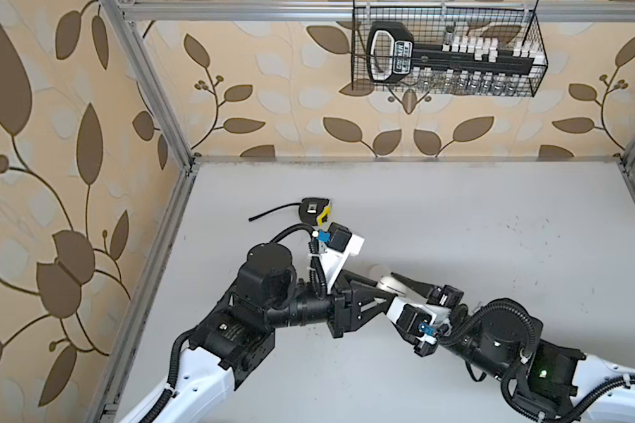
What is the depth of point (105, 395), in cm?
89.4
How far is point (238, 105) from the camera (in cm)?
114.0
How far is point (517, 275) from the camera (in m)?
1.01
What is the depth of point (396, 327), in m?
0.65
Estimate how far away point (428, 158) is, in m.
1.26
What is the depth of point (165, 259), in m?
1.06
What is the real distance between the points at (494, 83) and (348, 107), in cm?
38.4
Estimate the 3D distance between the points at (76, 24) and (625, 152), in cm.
128.4
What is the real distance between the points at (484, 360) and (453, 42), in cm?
54.6
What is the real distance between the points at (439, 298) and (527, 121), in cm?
68.9
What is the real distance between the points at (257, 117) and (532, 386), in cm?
88.1
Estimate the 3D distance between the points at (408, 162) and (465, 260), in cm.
34.0
